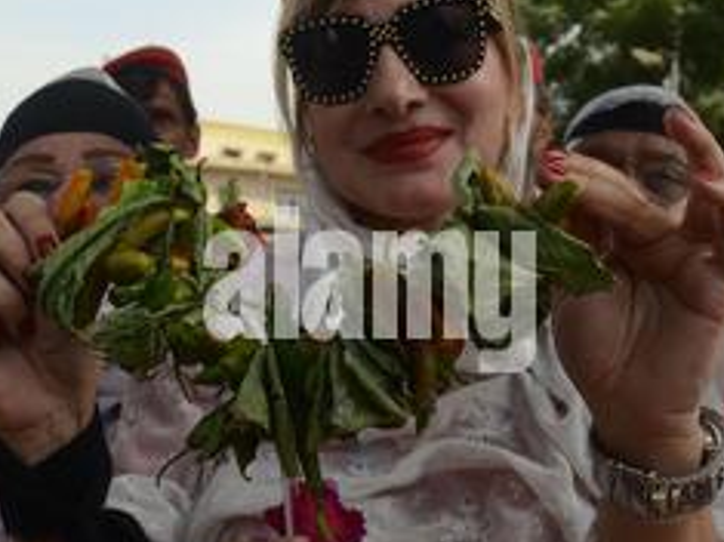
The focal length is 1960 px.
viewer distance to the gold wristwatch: 1.16 m
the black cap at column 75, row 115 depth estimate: 1.59 m
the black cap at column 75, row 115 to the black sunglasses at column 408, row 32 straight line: 0.41 m
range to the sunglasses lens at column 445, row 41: 1.29 m
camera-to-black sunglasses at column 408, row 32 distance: 1.28 m
